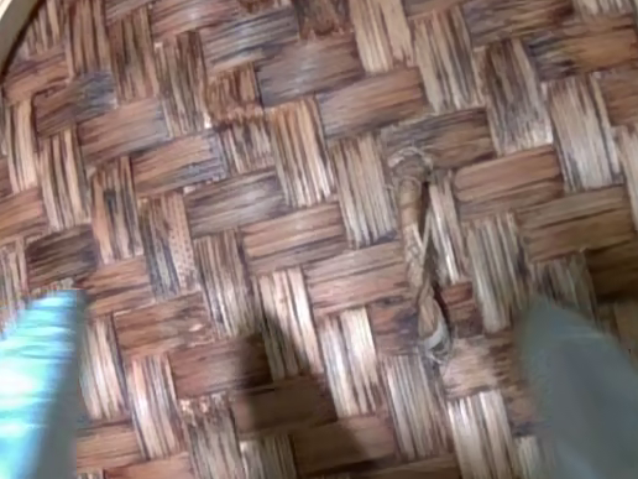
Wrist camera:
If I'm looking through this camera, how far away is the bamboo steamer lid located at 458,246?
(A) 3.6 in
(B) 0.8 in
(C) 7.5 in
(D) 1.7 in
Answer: C
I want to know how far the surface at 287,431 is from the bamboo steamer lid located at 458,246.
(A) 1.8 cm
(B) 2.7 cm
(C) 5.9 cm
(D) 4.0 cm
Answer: C
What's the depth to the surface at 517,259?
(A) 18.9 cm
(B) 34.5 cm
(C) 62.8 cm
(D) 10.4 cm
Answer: A
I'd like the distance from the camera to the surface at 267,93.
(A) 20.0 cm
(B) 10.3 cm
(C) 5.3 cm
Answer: A
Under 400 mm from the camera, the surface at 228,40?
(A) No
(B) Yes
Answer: B
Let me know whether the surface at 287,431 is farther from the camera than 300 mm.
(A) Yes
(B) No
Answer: B
